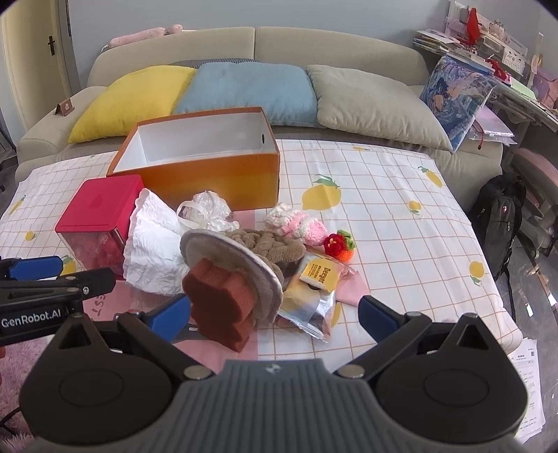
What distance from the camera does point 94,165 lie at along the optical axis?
57.2cm

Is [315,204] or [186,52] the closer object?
[315,204]

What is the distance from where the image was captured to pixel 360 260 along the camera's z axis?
0.400m

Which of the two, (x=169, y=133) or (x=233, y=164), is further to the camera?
(x=169, y=133)

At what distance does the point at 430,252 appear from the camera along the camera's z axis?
41.2 cm

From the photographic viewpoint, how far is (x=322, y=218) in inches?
17.89

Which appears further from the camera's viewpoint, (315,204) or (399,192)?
(399,192)

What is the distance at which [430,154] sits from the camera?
71.9cm

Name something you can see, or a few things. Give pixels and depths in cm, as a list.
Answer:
- red crochet strawberry [338, 244]: 36.1 cm
- lemon-print tablecloth [401, 195]: 51.5 cm
- rust-brown sponge [220, 300]: 23.9 cm

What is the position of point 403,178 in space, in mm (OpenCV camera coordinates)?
(302, -133, 559)

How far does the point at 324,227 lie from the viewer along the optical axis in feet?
1.342

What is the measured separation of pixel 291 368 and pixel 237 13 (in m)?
1.543

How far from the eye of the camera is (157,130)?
0.510m

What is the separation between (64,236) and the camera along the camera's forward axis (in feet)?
0.922

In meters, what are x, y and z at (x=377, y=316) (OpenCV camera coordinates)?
(0.045, 0.036, 0.105)

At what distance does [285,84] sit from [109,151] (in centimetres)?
56.0

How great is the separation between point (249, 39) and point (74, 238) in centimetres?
121.0

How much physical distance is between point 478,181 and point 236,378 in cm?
107.2
